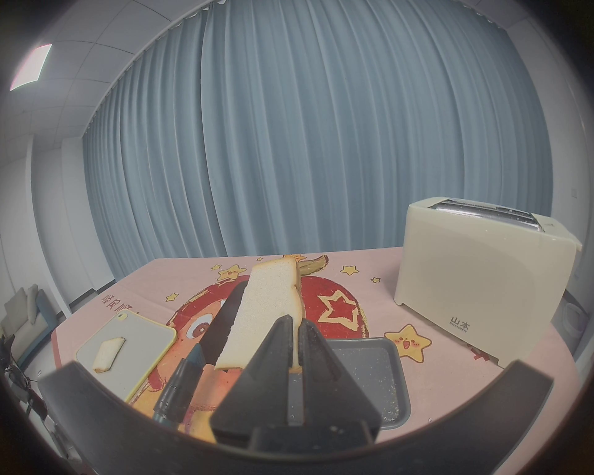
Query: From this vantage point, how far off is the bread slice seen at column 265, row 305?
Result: 9.7 centimetres
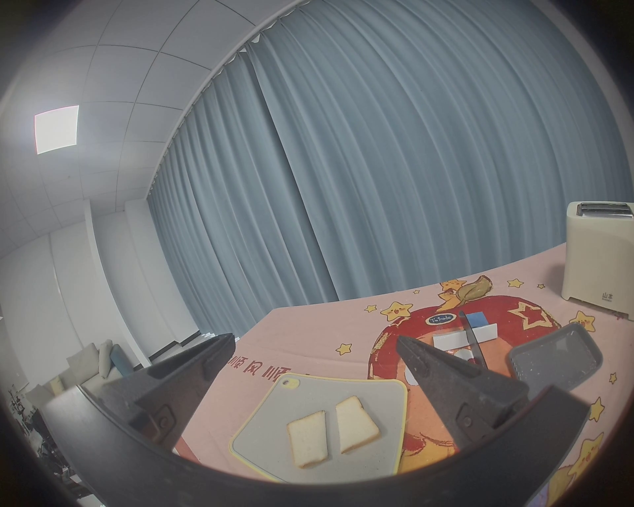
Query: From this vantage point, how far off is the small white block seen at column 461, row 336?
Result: 21.8 centimetres
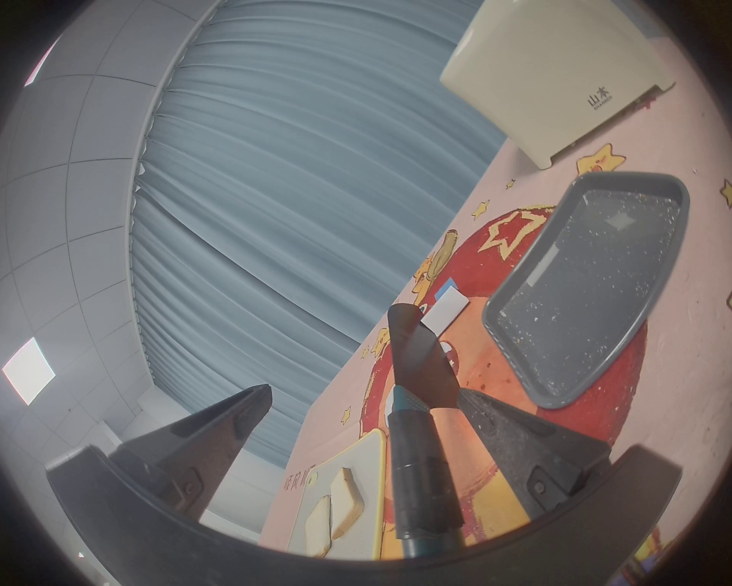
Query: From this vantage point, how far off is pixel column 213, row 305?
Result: 119.3 centimetres
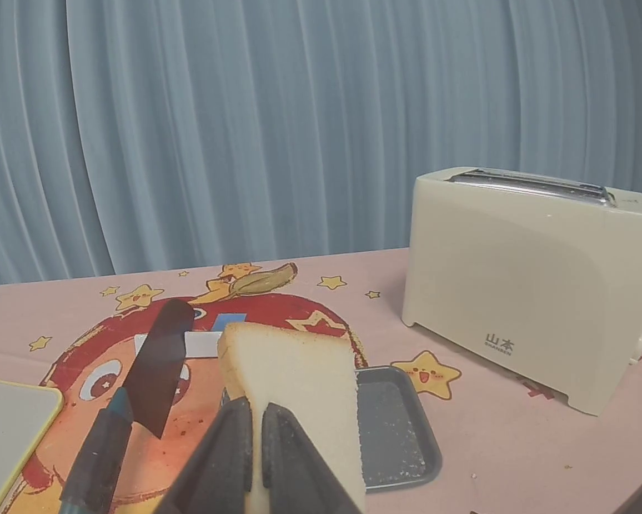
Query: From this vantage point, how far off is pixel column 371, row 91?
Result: 86.6 centimetres
